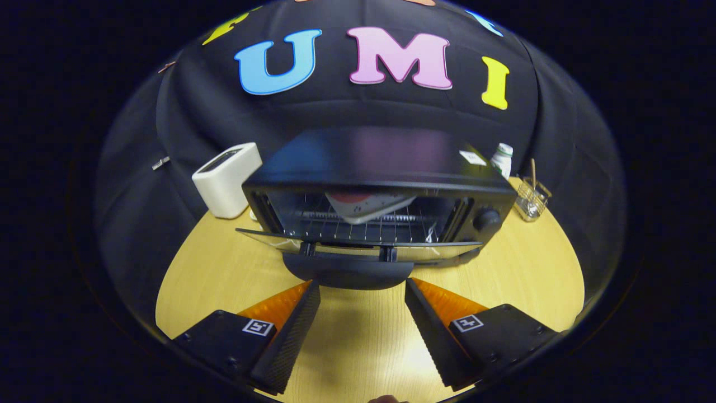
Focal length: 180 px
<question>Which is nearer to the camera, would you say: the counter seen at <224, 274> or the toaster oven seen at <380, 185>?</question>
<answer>The toaster oven.</answer>
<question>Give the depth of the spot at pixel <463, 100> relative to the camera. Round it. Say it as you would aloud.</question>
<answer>Fifty-three centimetres.</answer>
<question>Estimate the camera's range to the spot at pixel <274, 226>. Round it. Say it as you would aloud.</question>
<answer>Twenty-three centimetres.</answer>
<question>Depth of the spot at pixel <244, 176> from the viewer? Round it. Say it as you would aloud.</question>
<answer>Forty-one centimetres.</answer>
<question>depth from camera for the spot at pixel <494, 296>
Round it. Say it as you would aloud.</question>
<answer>Twenty-one centimetres.</answer>
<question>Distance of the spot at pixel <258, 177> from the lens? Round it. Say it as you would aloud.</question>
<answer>Eighteen centimetres.</answer>
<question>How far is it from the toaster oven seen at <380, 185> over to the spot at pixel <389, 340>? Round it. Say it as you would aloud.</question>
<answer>Twenty-three centimetres.</answer>
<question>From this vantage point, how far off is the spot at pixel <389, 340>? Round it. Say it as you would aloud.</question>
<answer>Eighteen centimetres.</answer>
